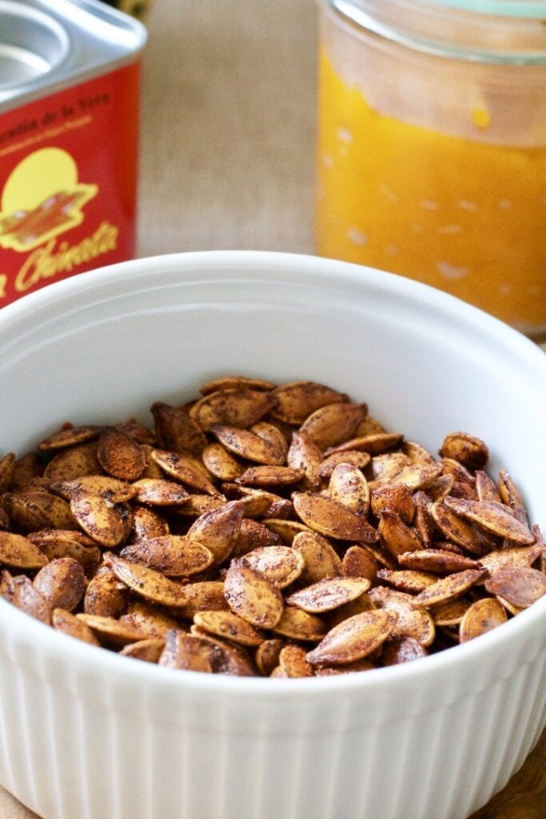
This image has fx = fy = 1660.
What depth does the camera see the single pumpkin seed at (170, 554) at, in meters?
0.304
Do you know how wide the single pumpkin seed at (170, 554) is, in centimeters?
0.8
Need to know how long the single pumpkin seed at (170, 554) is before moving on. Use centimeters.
1.7
